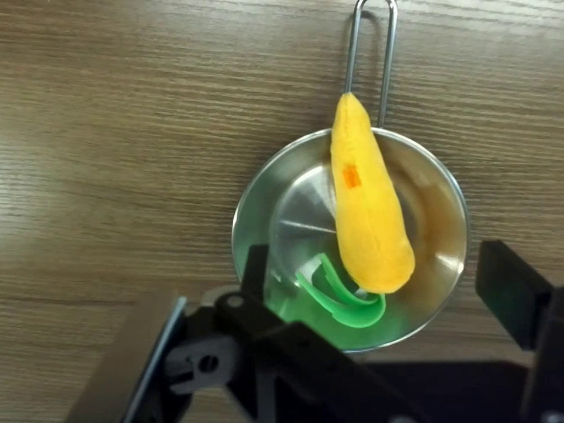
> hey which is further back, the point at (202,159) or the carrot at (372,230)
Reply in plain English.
In this photo, of the point at (202,159) and the carrot at (372,230), the more distant one is the point at (202,159).
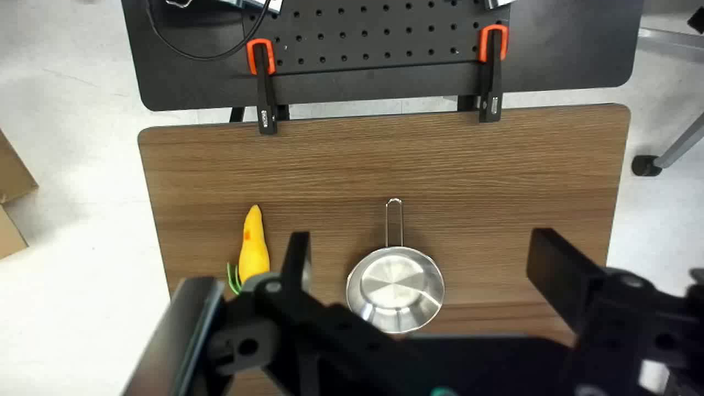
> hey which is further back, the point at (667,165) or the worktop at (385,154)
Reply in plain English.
In this photo, of the point at (667,165) and the worktop at (385,154), the more distant one is the point at (667,165).
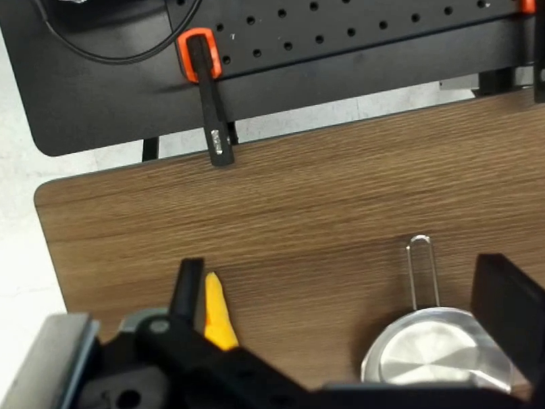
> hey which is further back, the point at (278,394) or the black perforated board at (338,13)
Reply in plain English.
In this photo, of the point at (278,394) and the black perforated board at (338,13), the more distant one is the black perforated board at (338,13).
